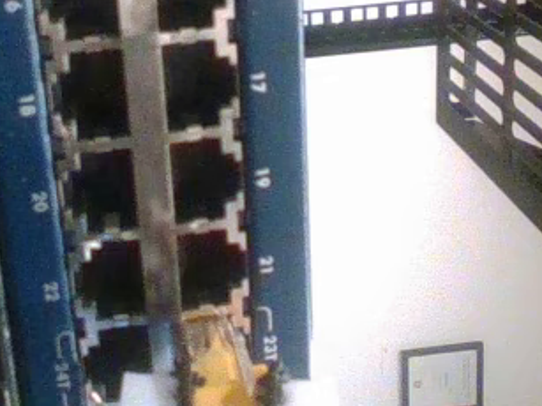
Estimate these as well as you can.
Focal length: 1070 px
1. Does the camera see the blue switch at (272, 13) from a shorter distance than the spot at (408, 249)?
yes
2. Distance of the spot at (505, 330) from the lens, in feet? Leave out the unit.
12.1
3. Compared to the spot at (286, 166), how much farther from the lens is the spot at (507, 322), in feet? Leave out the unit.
11.5
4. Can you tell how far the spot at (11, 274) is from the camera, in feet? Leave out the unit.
0.5
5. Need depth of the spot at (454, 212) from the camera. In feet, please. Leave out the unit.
10.5
